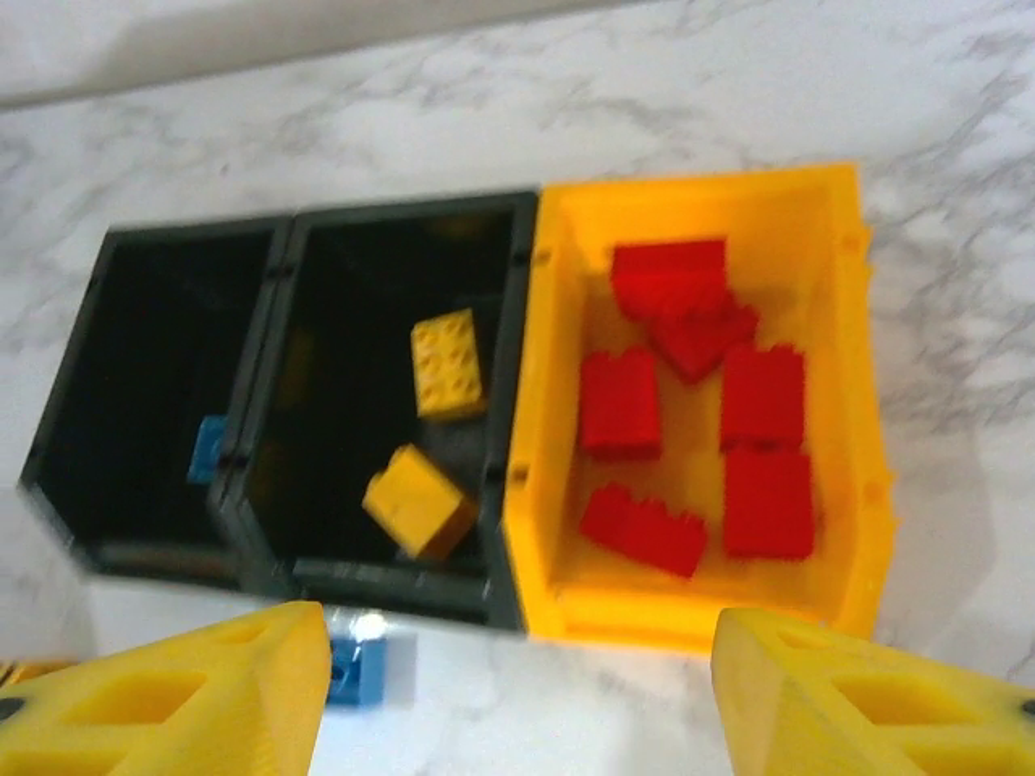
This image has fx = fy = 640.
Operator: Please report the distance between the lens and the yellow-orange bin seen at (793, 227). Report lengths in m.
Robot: I'd estimate 0.251 metres.
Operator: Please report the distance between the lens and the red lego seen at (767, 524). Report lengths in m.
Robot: I'd estimate 0.240 metres.
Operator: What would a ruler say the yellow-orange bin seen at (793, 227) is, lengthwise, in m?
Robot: It's 0.178 metres long.
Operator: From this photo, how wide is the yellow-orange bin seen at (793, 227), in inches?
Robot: Around 4.7 inches across.
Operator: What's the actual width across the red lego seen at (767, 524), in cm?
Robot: I'd say 3.1 centimetres.
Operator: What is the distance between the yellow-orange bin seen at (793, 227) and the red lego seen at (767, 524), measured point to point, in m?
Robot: Looks like 0.117 metres.
